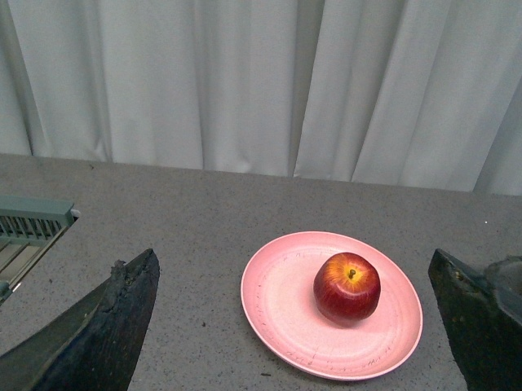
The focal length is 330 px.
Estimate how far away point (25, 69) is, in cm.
64.9
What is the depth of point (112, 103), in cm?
66.8
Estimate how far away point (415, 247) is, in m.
0.544
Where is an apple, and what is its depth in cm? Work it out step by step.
Position in the image: (347, 283)
Edges: (328, 318), (366, 260)
Apparent span = sqrt((366 - 328)^2 + (318 - 260)^2) = 69 px
Actual span: about 8.4 cm
Distance from the camera = focal length * actual span / apparent span = 330 * 8.4 / 69 = 40.2 cm
